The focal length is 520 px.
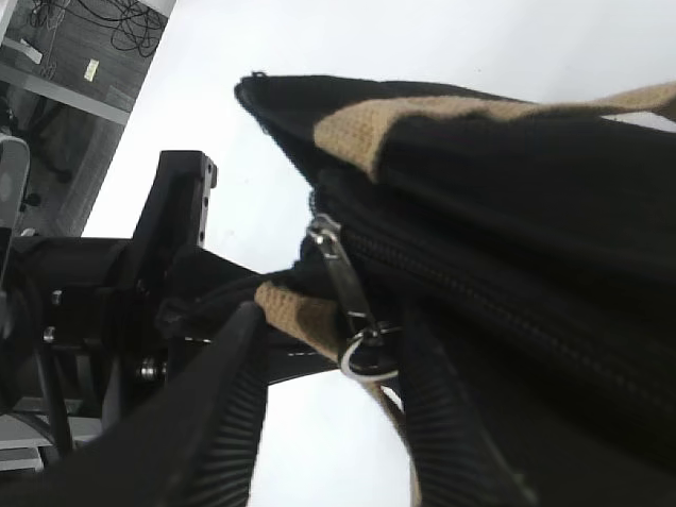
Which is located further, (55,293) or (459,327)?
(55,293)

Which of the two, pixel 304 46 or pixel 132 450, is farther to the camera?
pixel 304 46

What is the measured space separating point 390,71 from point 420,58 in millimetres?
22

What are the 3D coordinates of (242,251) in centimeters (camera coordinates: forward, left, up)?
(41.3, 7.5, 0.2)

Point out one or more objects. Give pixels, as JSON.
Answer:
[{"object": "zipper", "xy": [475, 285]}]

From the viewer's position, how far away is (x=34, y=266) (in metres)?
0.184

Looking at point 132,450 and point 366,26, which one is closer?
point 132,450

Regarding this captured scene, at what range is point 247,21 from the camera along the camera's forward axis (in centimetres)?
44.9

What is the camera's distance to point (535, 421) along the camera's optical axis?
7.5 centimetres

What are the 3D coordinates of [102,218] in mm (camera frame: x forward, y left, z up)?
(604, 271, 41)

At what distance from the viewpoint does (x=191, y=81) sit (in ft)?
1.648

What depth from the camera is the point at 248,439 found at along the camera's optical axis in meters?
0.101

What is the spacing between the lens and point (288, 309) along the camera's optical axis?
0.135 meters

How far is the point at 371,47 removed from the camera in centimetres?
34.1

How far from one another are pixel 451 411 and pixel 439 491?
0.057 ft

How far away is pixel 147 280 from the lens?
0.630ft

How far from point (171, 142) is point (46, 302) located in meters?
0.366

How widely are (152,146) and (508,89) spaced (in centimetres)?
39.3
